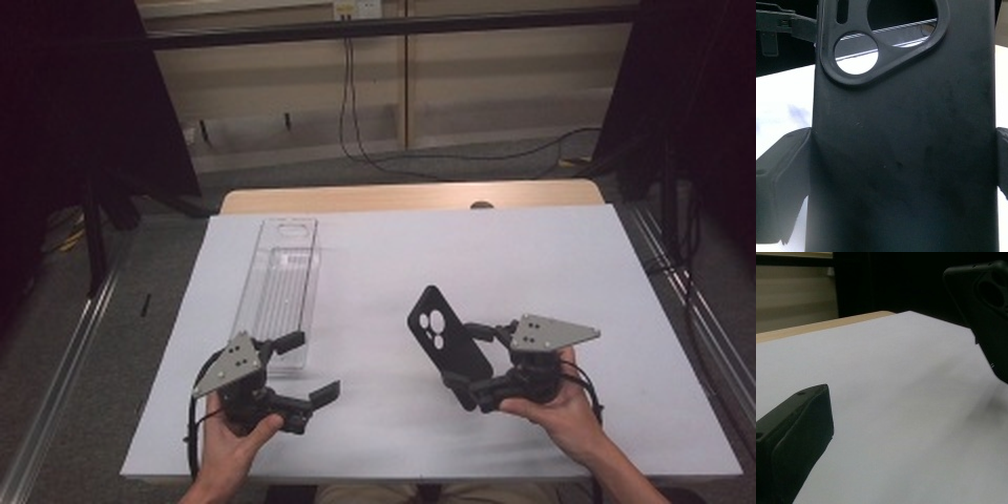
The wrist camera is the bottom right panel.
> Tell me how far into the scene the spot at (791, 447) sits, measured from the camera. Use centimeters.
Around 7.0 centimeters.
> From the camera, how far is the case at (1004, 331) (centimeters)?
The case at (1004, 331) sits about 20.2 centimeters away.
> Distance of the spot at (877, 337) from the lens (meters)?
It's about 0.487 meters away.
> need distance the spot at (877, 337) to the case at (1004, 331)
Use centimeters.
Straight line: 31.4 centimeters.
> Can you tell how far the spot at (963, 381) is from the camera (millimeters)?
It's roughly 346 millimeters from the lens.
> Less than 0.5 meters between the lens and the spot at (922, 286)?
No.
